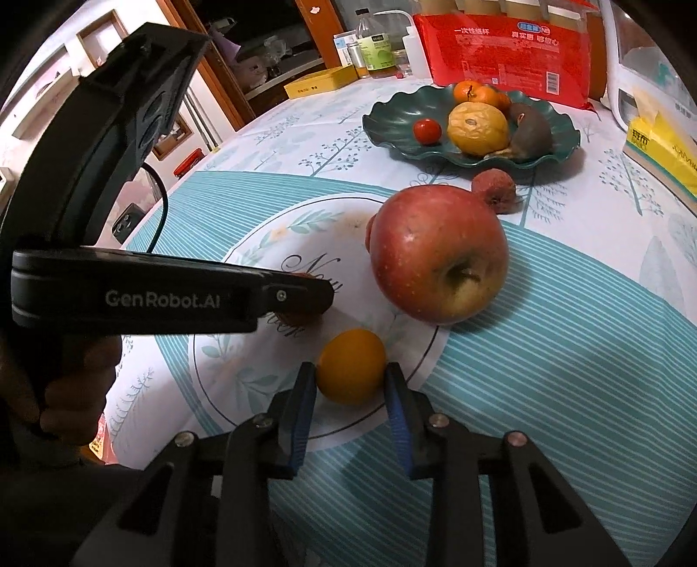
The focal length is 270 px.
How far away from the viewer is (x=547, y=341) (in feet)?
0.356

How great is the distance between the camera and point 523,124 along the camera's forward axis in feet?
0.532

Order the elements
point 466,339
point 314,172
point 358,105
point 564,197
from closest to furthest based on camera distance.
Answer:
point 466,339 < point 564,197 < point 314,172 < point 358,105

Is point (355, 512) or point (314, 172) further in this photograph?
point (314, 172)

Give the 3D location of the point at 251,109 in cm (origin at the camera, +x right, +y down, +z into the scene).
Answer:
(-50.6, -98.6, 105.0)

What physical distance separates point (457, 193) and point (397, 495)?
134mm

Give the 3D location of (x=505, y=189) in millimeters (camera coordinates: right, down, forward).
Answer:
(100, -71, 140)

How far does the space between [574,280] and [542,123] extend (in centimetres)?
15.8

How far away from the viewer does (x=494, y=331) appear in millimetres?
122

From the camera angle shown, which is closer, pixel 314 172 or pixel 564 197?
pixel 564 197

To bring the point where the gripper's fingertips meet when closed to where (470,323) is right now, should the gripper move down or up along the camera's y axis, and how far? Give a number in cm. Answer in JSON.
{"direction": "up", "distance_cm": 2.4}

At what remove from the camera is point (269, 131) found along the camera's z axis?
16.55 inches

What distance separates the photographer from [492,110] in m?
0.150

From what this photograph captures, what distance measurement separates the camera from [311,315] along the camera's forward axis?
0.148 m

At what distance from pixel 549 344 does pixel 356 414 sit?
0.350ft

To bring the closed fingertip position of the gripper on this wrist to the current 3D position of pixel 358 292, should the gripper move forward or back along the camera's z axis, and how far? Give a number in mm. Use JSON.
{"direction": "forward", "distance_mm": 32}

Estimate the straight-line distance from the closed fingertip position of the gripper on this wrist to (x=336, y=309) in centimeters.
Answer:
4.4

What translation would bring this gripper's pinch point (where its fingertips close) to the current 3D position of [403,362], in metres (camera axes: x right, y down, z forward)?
(0.026, -0.005, 0.001)

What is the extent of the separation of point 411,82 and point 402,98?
20.1cm

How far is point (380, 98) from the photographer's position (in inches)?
14.16

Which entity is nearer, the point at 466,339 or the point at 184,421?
the point at 466,339

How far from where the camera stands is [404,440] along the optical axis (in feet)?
0.238

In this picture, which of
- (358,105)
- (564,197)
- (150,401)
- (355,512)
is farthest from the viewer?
(358,105)

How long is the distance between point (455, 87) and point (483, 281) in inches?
13.45

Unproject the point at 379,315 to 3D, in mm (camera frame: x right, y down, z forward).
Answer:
(17, 9, 149)

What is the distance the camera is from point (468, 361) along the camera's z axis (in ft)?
0.392

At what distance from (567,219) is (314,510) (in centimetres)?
24.2
